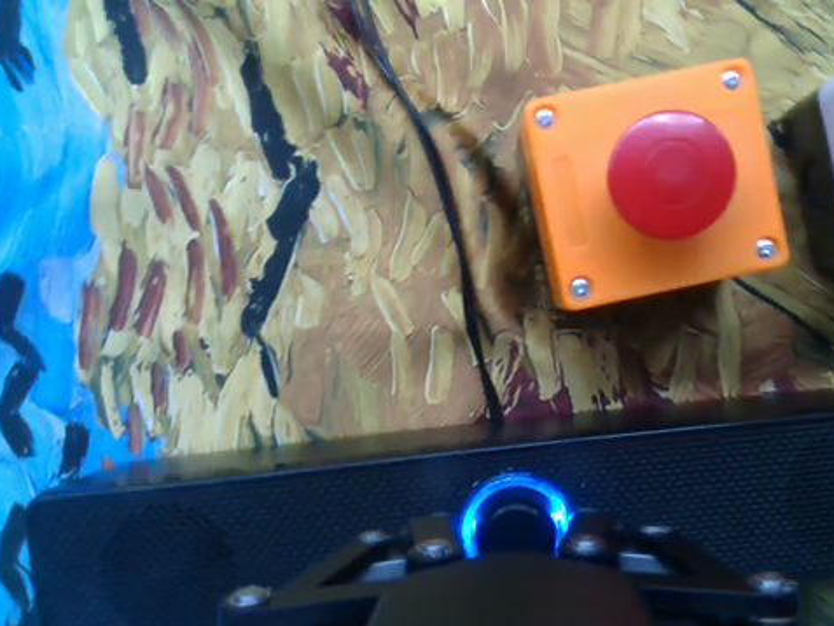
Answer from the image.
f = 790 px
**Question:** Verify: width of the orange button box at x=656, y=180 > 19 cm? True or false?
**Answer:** False.

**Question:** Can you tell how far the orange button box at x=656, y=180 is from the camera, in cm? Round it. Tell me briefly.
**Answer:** The range from the camera to the orange button box at x=656, y=180 is 23 cm.

